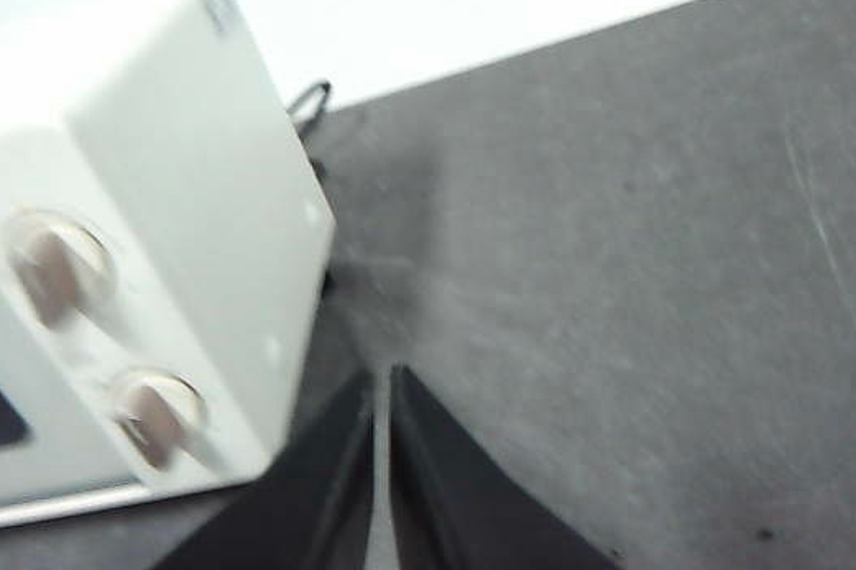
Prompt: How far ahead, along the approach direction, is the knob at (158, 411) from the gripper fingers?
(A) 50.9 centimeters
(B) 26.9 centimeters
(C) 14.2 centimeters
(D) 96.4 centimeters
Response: C

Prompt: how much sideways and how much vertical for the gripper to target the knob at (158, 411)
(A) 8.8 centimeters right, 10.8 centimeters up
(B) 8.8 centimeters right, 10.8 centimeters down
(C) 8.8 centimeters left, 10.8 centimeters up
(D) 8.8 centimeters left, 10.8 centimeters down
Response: D

